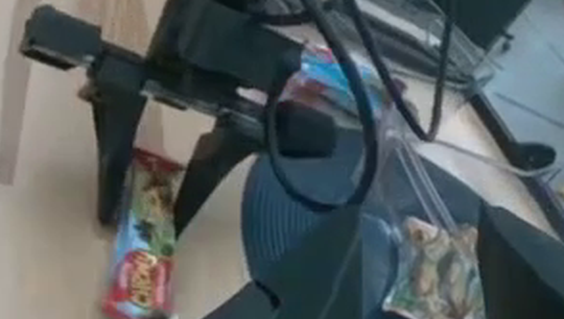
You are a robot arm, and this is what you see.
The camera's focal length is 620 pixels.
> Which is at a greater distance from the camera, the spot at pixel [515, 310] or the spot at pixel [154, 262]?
spot at pixel [154, 262]
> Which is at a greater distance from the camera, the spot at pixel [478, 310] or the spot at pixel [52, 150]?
spot at pixel [478, 310]
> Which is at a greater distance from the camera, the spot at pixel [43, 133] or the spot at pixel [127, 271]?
spot at pixel [43, 133]
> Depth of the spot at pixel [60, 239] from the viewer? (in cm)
34.4
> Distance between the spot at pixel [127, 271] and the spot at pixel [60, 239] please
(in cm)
4.4
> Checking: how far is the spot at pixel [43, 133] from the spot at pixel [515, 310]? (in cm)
35.4
